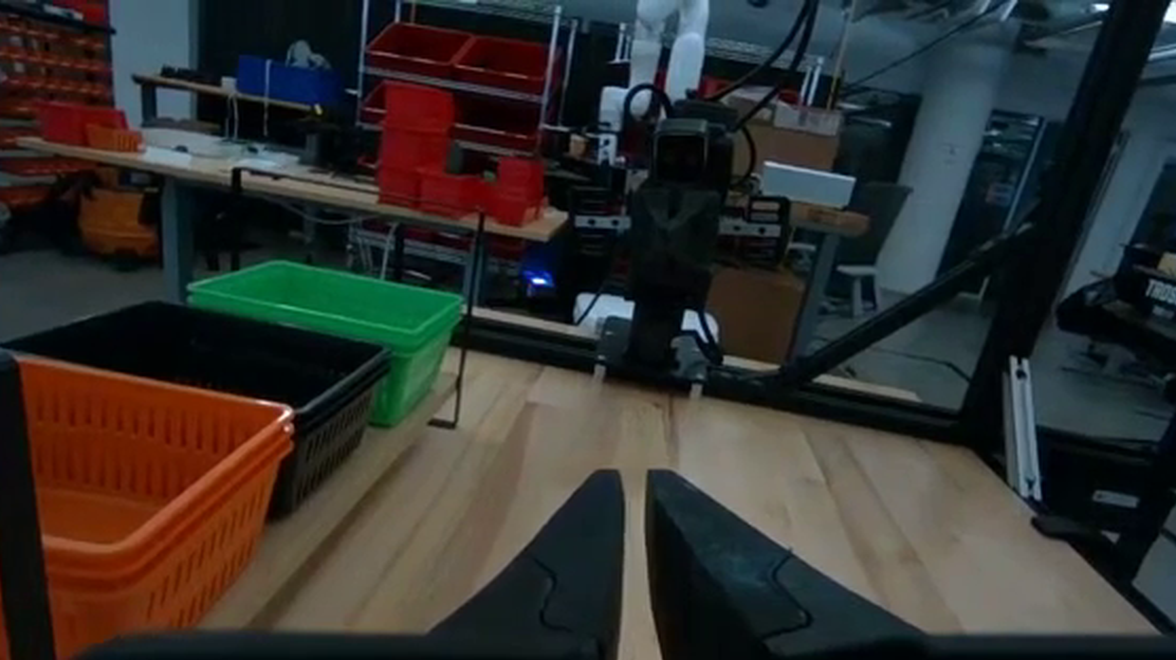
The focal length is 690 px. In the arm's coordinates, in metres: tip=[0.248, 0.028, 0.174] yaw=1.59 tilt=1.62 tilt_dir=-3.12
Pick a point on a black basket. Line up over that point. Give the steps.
Black basket: at (311, 371)
Spot straight below the gripper: below the image
Offset right in the image ~ -0.161 m
Offset up in the image ~ 0.301 m
Image right, in the arm's axes = (cos(yaw), sin(yaw)) = (cos(1.59), sin(1.59)) = (-0.019, 1.000)
Image up, in the arm's axes = (-sin(yaw), cos(yaw)) = (-1.000, -0.019)
Move = offset right * image right + offset up * image up = -0.161 * (-0.019, 1.000) + 0.301 * (-1.000, -0.019) = (-0.298, -0.167) m
New position = tip + move = (0.248, 0.028) + (-0.298, -0.167) = (-0.050, -0.139) m
Length of the move = sqrt((-0.298)**2 + (-0.167)**2) = 0.342 m
Already lined up (within 0.02 m)? 0.342 >= 0.02, so no
